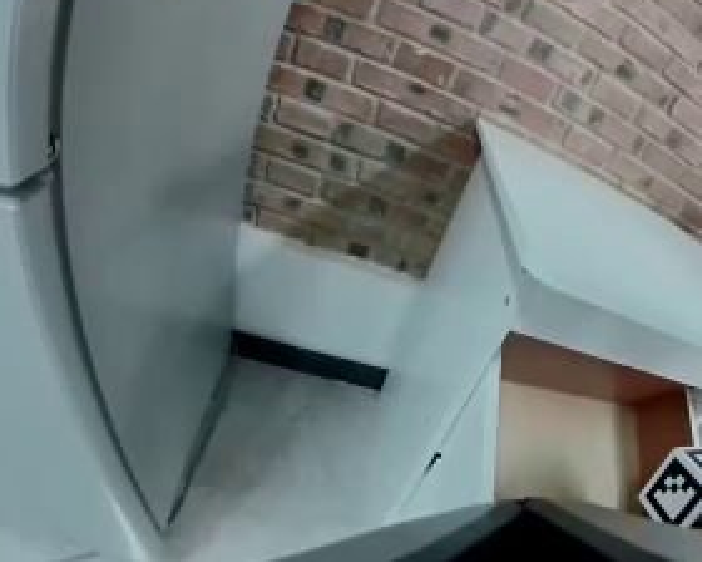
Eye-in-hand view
**Can you tell how far the brick wall at pixel [653, 13] is from the camera? [m]**
0.507

**Find the depth of the surface at [429, 199]. [m]**
0.818

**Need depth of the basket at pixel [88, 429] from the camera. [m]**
Basket not visible.

**From the camera, how far is the surface at [389, 342]? [m]**
0.996

